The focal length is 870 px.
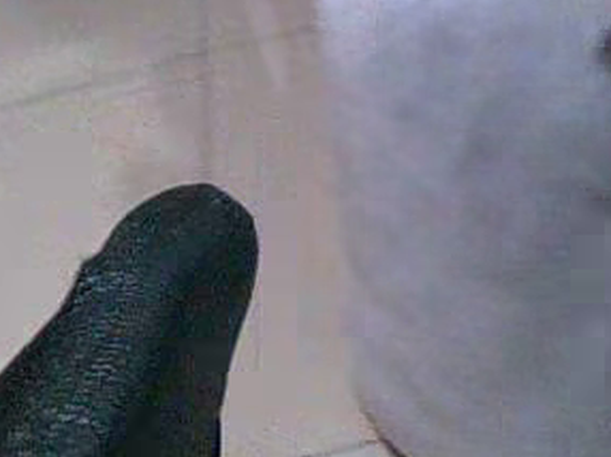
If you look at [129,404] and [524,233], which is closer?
[129,404]

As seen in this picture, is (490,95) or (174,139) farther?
(174,139)

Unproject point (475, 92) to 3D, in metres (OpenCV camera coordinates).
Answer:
(0.087, -0.070, 0.441)

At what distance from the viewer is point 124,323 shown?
0.234ft

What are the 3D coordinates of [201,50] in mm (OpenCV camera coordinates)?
(-126, -219, 1072)

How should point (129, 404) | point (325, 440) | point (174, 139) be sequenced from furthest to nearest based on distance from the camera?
point (174, 139)
point (325, 440)
point (129, 404)

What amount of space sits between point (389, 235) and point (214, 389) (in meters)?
0.444

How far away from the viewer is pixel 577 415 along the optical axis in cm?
52.1

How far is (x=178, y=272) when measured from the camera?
7.8cm

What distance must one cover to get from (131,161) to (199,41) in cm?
21.1

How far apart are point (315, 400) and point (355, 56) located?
33.0cm

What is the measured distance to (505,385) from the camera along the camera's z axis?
529 mm

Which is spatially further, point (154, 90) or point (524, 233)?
point (154, 90)

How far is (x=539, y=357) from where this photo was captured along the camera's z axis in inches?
19.79

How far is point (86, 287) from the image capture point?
0.252 ft

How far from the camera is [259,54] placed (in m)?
1.040

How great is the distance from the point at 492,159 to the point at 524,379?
147mm

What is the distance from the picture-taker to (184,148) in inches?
37.50

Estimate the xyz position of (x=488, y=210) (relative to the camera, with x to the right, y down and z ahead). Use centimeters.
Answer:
(9.8, -1.0, 46.4)

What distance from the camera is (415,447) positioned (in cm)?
64.2

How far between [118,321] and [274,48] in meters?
0.997

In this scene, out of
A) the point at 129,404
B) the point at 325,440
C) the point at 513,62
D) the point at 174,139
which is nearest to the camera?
the point at 129,404
